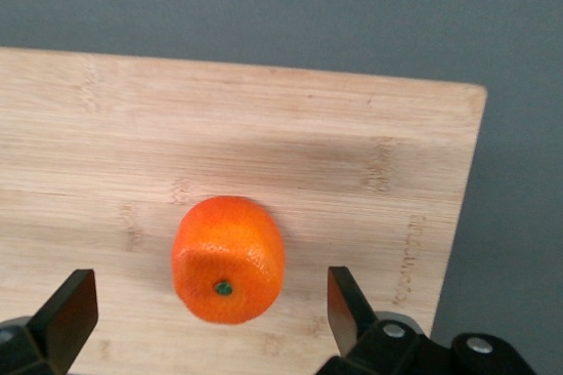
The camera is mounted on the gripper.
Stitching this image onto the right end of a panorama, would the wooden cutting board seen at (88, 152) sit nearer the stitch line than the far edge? Yes
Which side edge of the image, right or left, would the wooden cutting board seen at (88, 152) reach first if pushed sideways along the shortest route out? Left
